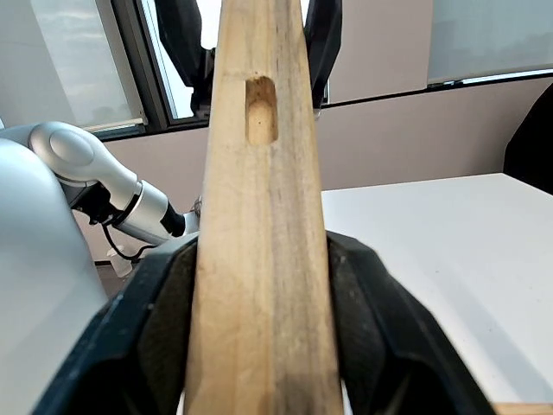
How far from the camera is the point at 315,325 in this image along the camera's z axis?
0.07 m

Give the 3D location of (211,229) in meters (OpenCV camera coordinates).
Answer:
(-0.019, 0.002, 0.082)

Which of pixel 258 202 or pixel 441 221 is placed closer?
pixel 258 202

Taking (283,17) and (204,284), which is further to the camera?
(283,17)

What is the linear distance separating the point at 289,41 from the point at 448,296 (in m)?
0.42

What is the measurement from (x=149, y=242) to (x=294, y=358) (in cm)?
37.2

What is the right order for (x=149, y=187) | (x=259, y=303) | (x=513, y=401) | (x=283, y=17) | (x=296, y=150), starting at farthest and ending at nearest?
1. (x=149, y=187)
2. (x=513, y=401)
3. (x=283, y=17)
4. (x=296, y=150)
5. (x=259, y=303)

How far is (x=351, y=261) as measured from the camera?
0.07m

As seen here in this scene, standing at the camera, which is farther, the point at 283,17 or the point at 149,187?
the point at 149,187

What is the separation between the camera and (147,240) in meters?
0.39

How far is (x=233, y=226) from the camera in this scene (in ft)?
0.27

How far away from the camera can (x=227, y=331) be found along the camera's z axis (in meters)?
0.07

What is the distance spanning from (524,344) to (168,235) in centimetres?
48.1

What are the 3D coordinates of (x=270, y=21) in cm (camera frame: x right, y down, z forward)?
(0.0, -9.1, 11.9)

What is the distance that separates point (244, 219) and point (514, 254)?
574 millimetres

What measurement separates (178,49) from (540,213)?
762 millimetres

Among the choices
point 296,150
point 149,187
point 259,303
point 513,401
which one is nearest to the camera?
point 259,303

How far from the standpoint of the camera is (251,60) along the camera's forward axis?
0.366 feet

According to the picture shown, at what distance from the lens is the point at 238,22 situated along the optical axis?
11.9cm

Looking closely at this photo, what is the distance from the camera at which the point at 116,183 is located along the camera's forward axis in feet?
1.07

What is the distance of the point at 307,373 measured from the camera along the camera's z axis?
6.6 cm

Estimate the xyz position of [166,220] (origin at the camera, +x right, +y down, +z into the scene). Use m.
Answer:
(-0.153, -0.004, 0.386)

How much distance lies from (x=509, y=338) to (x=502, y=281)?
12.2cm
